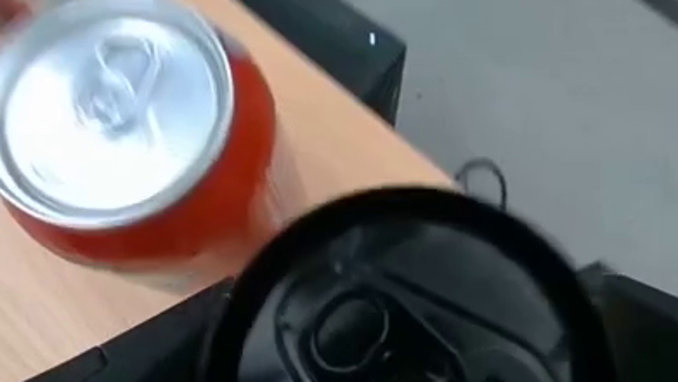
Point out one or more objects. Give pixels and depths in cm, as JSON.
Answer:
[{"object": "black-topped can", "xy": [408, 356], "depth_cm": 7.4}, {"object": "orange can", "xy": [122, 127], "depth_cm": 12.0}]

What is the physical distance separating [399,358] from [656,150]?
1416 millimetres

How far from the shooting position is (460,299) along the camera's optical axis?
3.01 inches

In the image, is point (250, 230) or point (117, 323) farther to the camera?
point (117, 323)

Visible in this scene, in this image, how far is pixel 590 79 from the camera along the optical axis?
1.334 metres

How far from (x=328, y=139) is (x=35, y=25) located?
5.43 inches

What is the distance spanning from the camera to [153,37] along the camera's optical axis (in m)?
0.126

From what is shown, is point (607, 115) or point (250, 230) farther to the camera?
point (607, 115)

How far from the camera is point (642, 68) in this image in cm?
133.4

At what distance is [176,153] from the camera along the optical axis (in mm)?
118

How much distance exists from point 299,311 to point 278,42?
0.681 ft

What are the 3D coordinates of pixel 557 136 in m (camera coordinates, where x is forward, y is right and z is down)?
(1.299, 0.520, -0.129)

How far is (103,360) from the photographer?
0.071 m

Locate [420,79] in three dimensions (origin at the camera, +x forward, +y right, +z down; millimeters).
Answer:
(1357, 201, -271)

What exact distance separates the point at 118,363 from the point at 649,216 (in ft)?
4.510

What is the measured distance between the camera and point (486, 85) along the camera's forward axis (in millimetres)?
1344

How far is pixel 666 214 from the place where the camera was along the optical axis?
48.37 inches

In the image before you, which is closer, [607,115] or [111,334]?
[111,334]
